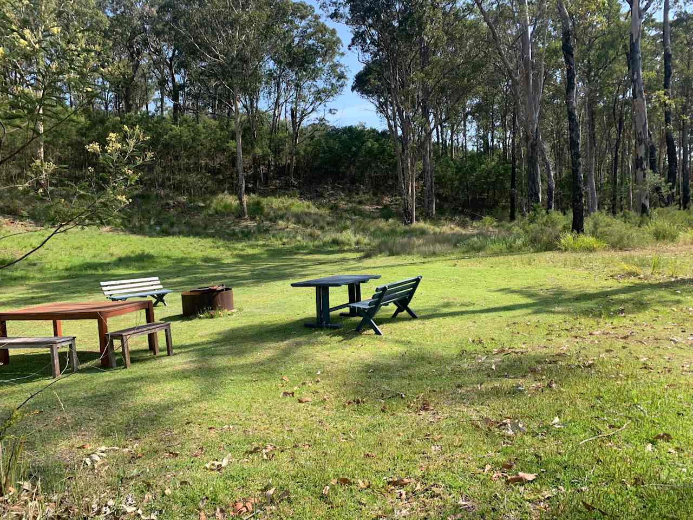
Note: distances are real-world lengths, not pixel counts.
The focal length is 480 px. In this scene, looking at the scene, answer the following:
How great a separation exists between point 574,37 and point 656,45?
38.8ft

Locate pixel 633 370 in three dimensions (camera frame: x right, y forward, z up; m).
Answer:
(2.88, 4.82, -1.11)

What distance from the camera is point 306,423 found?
423 centimetres

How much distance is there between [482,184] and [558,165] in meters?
8.73

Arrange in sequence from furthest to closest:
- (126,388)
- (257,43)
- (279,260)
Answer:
(257,43) > (279,260) > (126,388)

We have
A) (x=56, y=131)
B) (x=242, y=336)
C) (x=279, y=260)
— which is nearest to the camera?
(x=242, y=336)

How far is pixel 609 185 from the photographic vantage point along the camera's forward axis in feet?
154

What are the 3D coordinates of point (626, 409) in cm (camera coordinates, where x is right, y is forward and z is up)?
(228, 390, -122)

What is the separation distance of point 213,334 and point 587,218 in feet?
53.1

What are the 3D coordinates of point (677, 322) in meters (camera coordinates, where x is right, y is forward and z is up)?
(4.65, 6.75, -0.88)

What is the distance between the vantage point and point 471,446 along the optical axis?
3574mm

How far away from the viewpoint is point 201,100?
4834 cm

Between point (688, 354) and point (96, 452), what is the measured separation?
5953mm

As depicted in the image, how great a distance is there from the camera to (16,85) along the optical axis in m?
2.62

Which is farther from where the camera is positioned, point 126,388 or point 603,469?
point 126,388

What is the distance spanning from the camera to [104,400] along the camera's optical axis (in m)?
4.97

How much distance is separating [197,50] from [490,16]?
67.4 feet

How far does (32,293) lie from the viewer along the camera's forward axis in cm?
1395

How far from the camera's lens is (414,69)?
32.9 meters

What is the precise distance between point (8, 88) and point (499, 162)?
171 ft

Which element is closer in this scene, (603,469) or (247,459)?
(603,469)

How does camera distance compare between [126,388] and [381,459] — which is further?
[126,388]

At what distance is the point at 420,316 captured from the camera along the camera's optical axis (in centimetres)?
829
